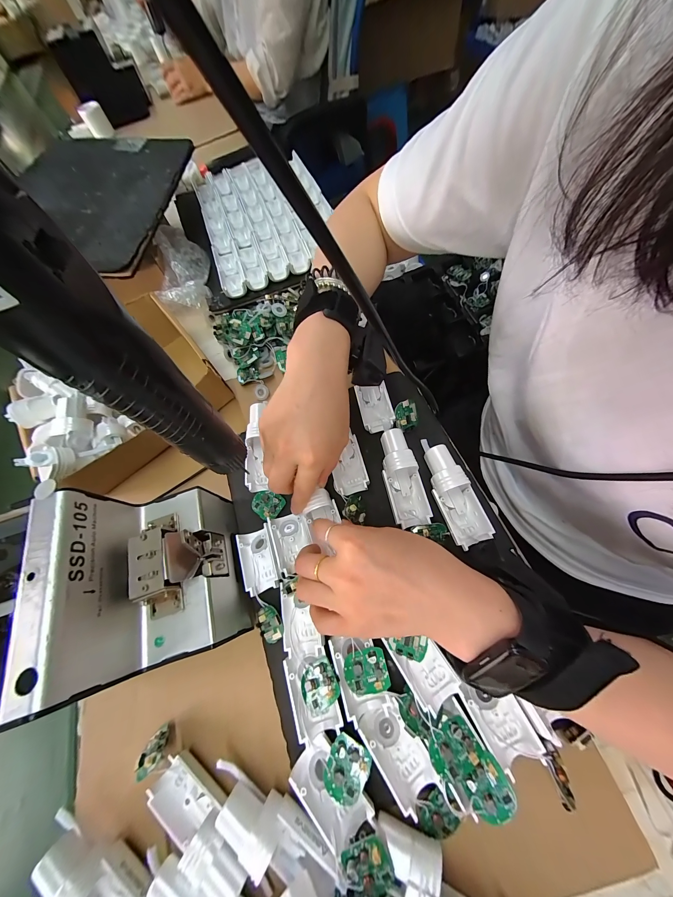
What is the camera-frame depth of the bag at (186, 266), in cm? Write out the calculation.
Edges: (180, 229), (186, 306)
True size across the view ≈ 11.8 cm
Size in pixels = √((186 - 180)² + (306 - 229)²) = 77 px
Focal length ≈ 280 px
Distance = focal length × true size / size in pixels = 280 × 11.8 / 77 = 42.9 cm
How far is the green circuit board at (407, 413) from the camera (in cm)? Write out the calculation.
Edges: (406, 399), (406, 430)
True size across the view ≈ 3.4 cm
Size in pixels = 430 - 399 = 31 px
Distance = focal length × true size / size in pixels = 280 × 3.4 / 31 = 30.7 cm
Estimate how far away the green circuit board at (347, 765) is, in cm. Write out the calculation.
Edges: (361, 743), (335, 802)
True size across the view ≈ 4.5 cm
Size in pixels = √((361 - 335)² + (802 - 743)²) = 64 px
Distance = focal length × true size / size in pixels = 280 × 4.5 / 64 = 19.7 cm
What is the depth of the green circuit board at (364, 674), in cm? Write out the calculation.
Edges: (356, 647), (368, 695)
True size across the view ≈ 3.9 cm
Size in pixels = √((368 - 356)² + (695 - 647)²) = 49 px
Distance = focal length × true size / size in pixels = 280 × 3.9 / 49 = 22.3 cm
